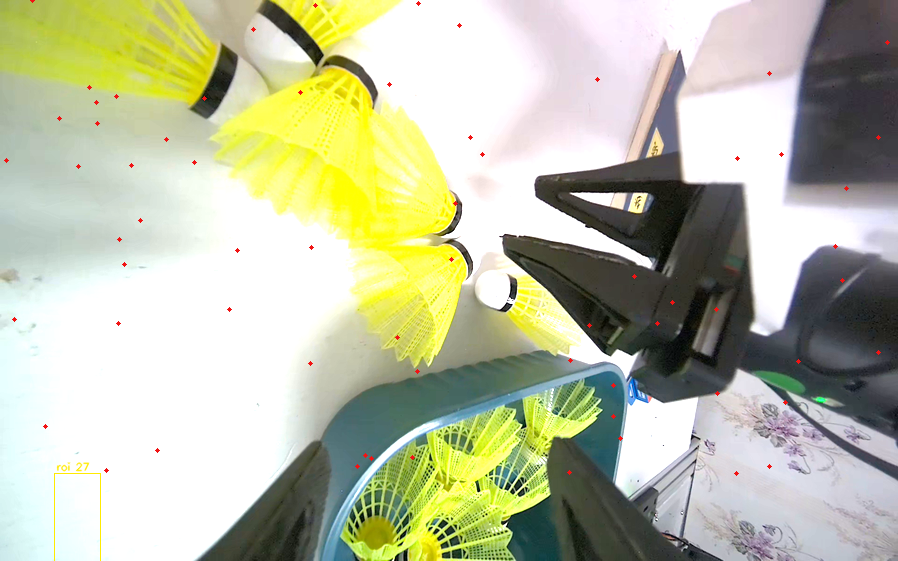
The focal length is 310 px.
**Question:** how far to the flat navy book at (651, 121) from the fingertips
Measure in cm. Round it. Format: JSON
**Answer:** {"value_cm": 36}

